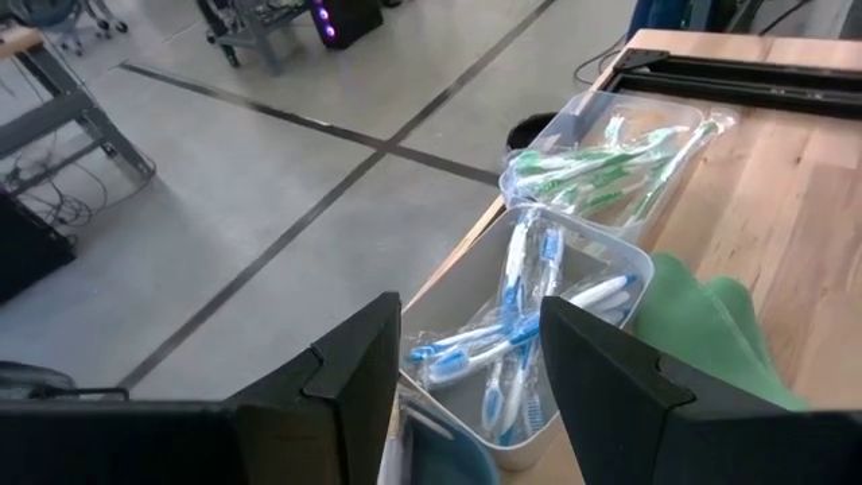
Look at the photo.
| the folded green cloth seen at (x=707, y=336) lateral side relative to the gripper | right |
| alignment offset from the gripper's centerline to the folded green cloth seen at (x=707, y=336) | 21 cm right, 13 cm down |
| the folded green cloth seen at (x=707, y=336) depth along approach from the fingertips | 21 cm |
